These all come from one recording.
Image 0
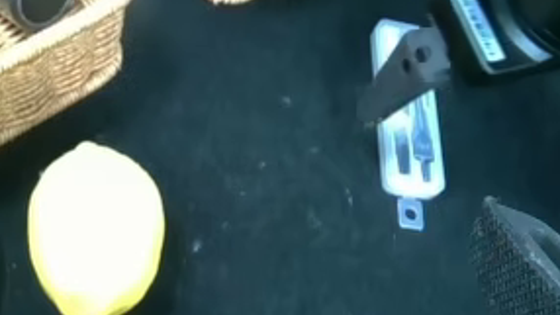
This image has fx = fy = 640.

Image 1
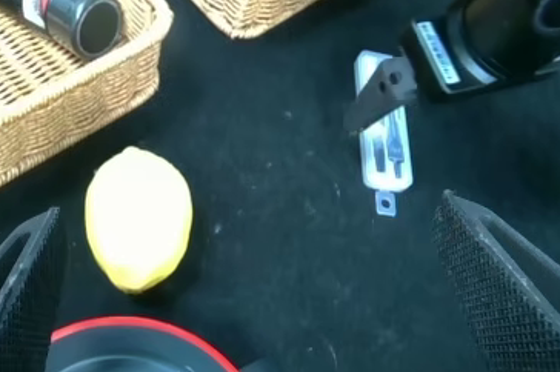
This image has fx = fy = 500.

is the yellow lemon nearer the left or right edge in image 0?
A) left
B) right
A
